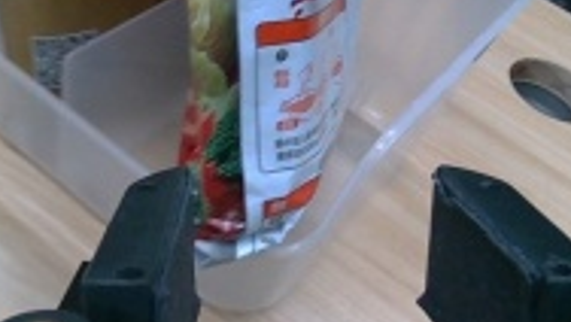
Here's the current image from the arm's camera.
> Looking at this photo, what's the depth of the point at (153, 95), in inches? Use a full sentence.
The point at (153, 95) sits 9.3 inches from the camera.
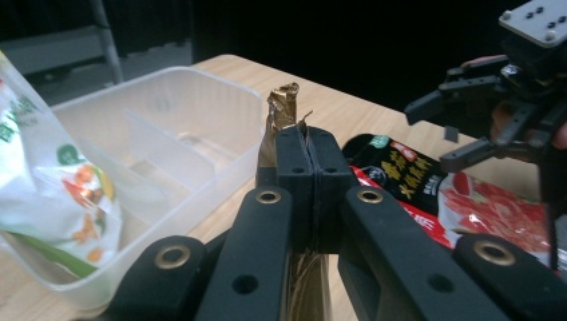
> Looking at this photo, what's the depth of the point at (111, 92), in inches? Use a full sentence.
The point at (111, 92) sits 11.5 inches from the camera.
